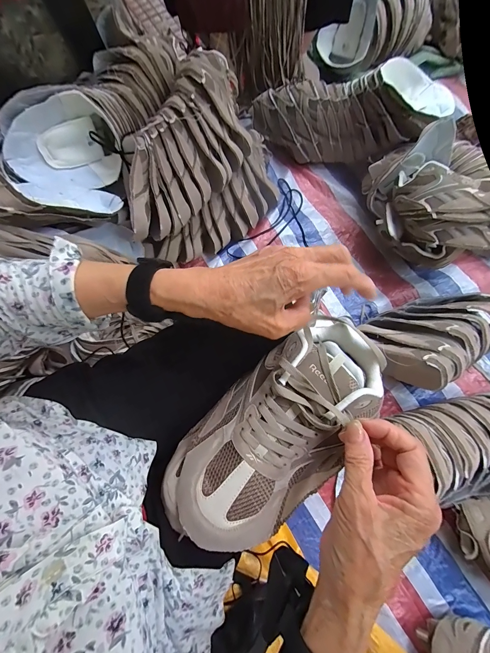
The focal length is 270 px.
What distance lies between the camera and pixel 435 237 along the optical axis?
2.116 ft

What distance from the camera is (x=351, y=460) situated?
0.220 m

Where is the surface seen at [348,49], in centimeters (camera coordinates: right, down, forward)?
(39.6, -106.1, 103.3)

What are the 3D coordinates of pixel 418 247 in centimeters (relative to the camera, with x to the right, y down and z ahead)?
(44.9, -20.4, 70.0)

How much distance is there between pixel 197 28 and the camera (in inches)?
33.74

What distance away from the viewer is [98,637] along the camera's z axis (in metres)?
0.185

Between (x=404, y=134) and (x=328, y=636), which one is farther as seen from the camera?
(x=404, y=134)

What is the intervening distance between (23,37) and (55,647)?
1.049m

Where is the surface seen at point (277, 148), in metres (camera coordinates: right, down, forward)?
(0.109, -0.606, 0.917)

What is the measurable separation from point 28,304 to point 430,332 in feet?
2.446

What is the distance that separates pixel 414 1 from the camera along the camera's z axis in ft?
3.063

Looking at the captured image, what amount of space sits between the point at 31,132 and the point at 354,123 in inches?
33.84

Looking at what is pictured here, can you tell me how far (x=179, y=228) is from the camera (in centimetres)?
67.8

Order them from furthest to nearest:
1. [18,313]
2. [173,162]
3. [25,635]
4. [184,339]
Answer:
[173,162]
[184,339]
[18,313]
[25,635]

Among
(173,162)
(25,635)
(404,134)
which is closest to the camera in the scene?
(25,635)

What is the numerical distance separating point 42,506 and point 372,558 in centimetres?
24.1

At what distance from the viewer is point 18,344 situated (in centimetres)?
29.2

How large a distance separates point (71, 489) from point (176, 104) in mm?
787

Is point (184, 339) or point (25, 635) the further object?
point (184, 339)

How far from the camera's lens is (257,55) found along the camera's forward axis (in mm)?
867

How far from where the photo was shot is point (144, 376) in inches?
14.92

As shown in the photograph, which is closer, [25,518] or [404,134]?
[25,518]

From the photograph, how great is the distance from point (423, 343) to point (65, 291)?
696 mm
